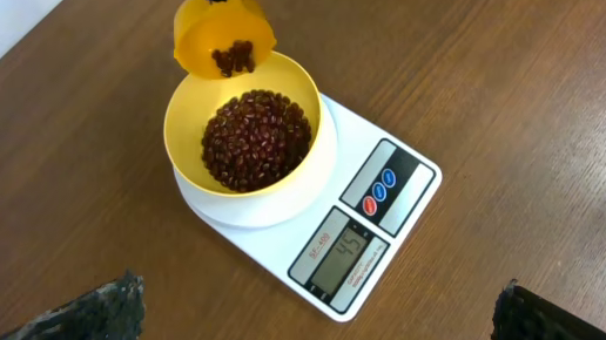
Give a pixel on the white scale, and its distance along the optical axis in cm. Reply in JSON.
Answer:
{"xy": [401, 232], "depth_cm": 30.8}

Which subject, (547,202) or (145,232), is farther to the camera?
(145,232)

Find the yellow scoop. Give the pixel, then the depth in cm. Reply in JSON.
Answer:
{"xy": [227, 34], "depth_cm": 24.4}

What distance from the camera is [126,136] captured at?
395mm

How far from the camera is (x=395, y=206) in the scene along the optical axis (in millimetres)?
314

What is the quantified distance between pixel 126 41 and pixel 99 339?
0.427m

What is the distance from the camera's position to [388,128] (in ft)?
1.160

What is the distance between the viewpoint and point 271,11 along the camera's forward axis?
0.418m

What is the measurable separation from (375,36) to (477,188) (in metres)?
0.183

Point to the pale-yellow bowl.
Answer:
(300, 158)

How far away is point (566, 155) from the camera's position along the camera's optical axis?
1.051 feet

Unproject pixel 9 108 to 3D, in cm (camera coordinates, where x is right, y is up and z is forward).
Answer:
(-31.8, 6.7, 43.0)

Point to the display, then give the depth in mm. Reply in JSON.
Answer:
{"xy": [342, 258], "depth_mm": 305}

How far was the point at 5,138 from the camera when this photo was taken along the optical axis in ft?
1.368

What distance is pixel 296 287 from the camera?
0.302 meters

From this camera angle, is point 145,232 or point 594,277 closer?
point 594,277

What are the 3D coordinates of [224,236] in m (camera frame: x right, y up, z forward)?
(-0.065, -0.055, 0.323)

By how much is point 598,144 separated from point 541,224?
0.302 ft

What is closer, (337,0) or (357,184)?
(357,184)

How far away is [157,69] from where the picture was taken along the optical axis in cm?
41.6

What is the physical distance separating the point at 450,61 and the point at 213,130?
236 mm
